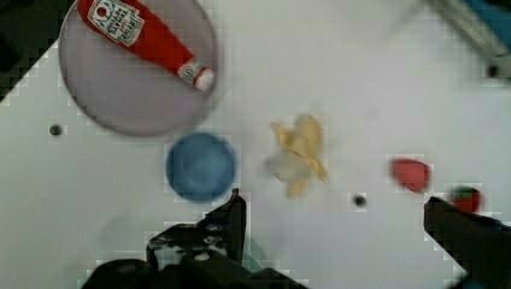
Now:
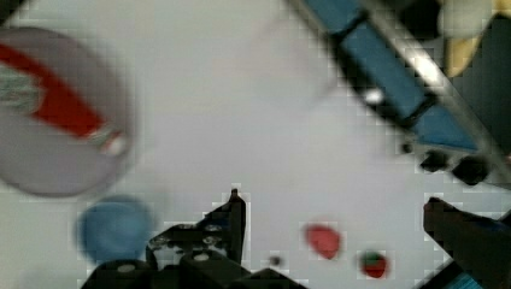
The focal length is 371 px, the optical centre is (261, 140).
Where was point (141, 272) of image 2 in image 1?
on the gripper
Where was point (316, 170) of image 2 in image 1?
hidden
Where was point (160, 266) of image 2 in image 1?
on the gripper
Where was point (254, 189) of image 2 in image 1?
hidden
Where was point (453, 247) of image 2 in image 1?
on the gripper
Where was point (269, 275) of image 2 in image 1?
on the gripper
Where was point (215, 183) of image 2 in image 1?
hidden
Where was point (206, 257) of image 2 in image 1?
on the gripper
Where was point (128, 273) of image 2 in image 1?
on the gripper
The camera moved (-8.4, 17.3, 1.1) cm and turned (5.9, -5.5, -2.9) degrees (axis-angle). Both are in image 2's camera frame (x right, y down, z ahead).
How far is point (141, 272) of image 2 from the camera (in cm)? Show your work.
Same point in image 1: it moves with the camera, so can't triangulate
Depth by eye ≈ 9.4 cm
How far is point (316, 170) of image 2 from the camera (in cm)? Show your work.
Same point in image 1: hidden, so can't triangulate
Depth by eye ≈ 55.9 cm
